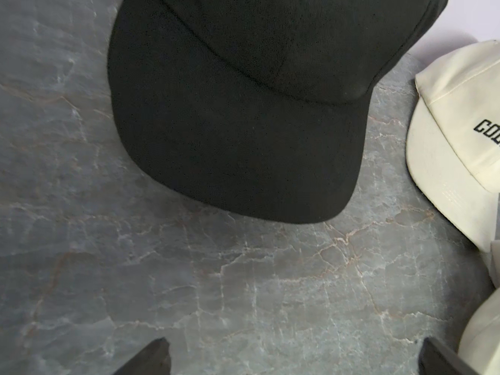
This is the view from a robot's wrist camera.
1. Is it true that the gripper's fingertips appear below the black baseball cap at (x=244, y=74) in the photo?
Yes.
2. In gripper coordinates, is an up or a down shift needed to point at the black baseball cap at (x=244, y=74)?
Move the gripper up.
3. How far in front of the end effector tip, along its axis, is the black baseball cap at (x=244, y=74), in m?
It's 0.134 meters.
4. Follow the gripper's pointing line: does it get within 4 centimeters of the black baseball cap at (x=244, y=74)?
no
